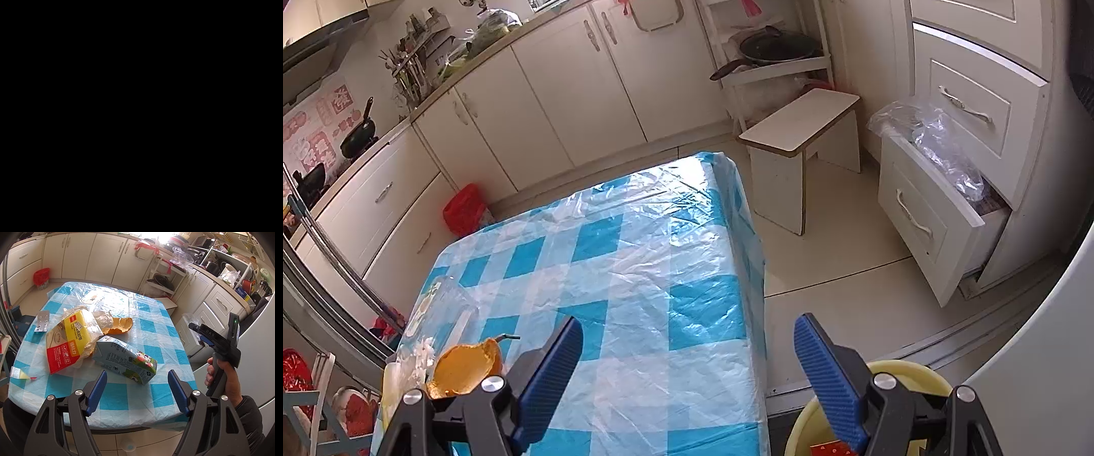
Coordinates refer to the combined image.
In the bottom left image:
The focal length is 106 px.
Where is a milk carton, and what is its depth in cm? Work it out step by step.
Location: (125, 360)
Edge pixels: (95, 344), (154, 376)
Apparent size = √((154 − 95)² + (376 − 344)²) = 67 px
Real size ≈ 12.3 cm
Distance from the camera = focal length × real size / apparent size = 106 × 12.3 / 67 = 19.5 cm
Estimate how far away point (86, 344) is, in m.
0.17
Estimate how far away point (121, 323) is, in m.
0.30
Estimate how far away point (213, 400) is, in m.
0.07
